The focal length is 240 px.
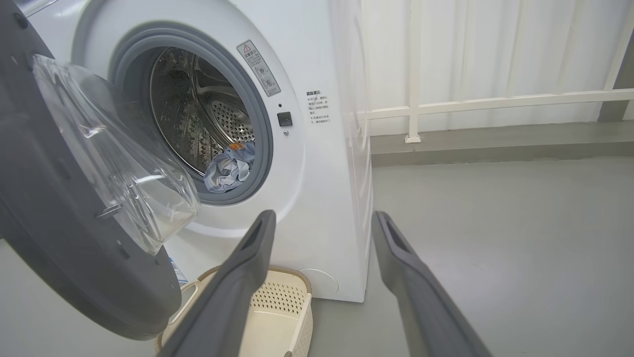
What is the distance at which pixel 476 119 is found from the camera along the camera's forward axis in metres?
1.21

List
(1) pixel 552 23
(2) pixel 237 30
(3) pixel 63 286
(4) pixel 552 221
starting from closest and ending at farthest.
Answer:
(3) pixel 63 286 → (2) pixel 237 30 → (4) pixel 552 221 → (1) pixel 552 23

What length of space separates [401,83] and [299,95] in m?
1.05

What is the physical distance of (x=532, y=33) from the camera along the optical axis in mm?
948

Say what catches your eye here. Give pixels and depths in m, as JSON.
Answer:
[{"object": "white railing", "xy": [495, 101], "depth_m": 1.096}, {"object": "basket", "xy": [272, 327], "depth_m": 0.600}]

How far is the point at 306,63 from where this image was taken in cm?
32.6

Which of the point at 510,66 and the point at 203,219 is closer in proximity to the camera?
the point at 203,219

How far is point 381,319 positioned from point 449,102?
3.506 feet

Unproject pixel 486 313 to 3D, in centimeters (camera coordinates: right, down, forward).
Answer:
(38.4, 25.8, 53.0)

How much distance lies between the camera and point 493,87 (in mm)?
1093

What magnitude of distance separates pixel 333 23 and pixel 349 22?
0.492 ft

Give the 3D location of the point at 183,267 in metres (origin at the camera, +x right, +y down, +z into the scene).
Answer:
(-0.373, 0.197, 0.689)

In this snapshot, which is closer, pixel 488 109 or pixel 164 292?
pixel 164 292

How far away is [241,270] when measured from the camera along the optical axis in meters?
0.08

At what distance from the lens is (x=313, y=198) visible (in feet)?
1.46

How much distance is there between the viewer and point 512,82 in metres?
1.05

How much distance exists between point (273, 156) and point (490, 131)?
48.59 inches

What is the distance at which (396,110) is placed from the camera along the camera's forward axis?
4.029 feet
